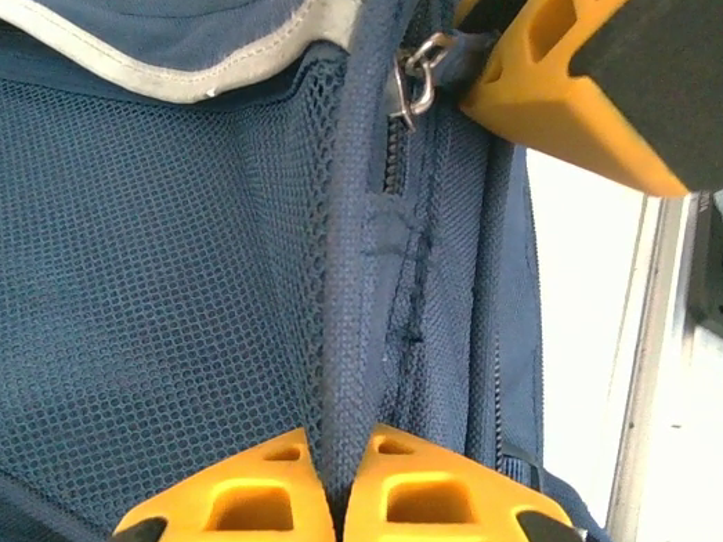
Please report the distance between the lens and the bag at (104, 268). Answer in inches. Roughly is fine.

Around 5 inches

Please report the distance between the lens and pixel (467, 408). Answer in inches. Roughly is fine.

Around 4 inches

Please report the distance between the lens and pixel (7, 371). Answer in inches. Roughly is fine.

Around 5 inches

Please report the distance between the lens and pixel (72, 333). Answer in inches. Roughly is fine.

Around 5 inches

Please report the distance between the lens and pixel (579, 378). Answer in inches. Roughly is fine.

Around 11 inches

Please report the distance between the lens and pixel (654, 224). Answer in inches. Roughly is fine.

Around 14 inches

Going by depth from the camera, is pixel (119, 429) the nearer one relative to pixel (172, 62)? Yes or no?

Yes

